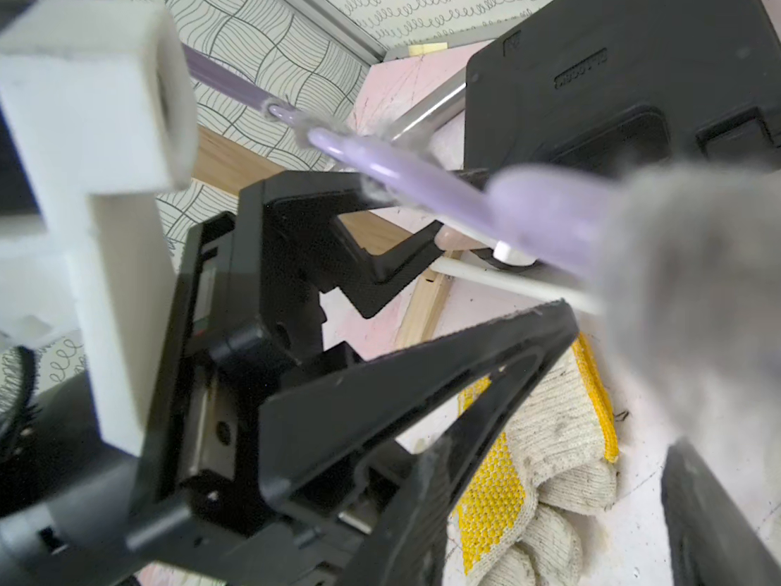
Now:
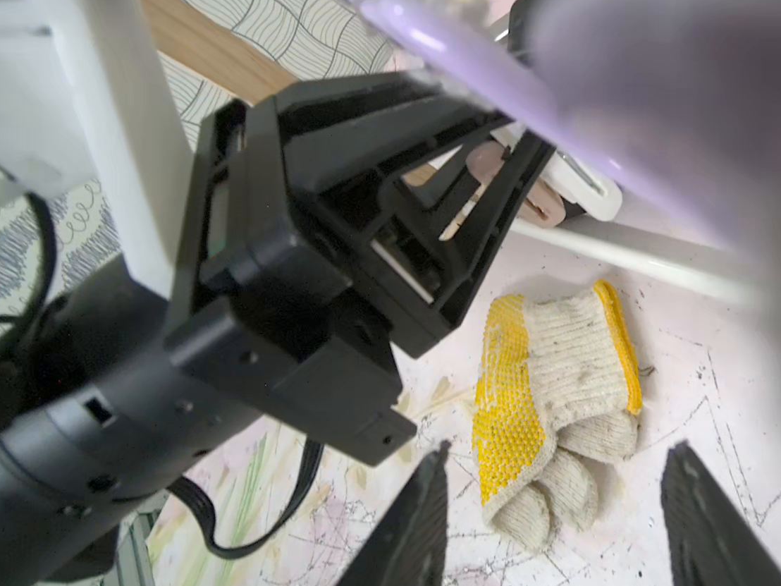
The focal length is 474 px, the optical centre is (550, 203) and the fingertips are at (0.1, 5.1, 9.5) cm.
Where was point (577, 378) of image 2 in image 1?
[553, 430]
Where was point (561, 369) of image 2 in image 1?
[537, 423]
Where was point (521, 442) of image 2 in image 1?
[501, 503]
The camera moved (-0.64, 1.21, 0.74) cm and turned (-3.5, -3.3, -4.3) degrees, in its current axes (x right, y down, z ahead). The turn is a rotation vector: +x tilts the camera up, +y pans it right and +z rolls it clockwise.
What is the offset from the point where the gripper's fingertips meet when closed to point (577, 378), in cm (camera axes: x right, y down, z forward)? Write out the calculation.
Match in image 1: (553, 430)
Lens distortion: small, but non-square pixels can throw off triangulation
Depth by eye: about 28.7 cm
Right of the camera: about 1.6 cm
Down from the camera: about 9.9 cm
Offset = (right, down, depth) - fingertips = (1.6, 9.9, 28.7) - (0.1, 5.1, 9.5) = (1.5, 4.8, 19.2) cm
Between the fingers? no
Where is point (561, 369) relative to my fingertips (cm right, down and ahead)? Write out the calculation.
Match in image 1: (537, 423)
Lens distortion: small, but non-square pixels can throw off triangulation
Depth by eye: about 29.3 cm
Right of the camera: about 0.7 cm
Down from the camera: about 9.6 cm
Offset = (right, down, depth) - fingertips = (0.7, 9.6, 29.3) - (0.1, 5.1, 9.5) = (0.6, 4.5, 19.8) cm
Between the fingers? no
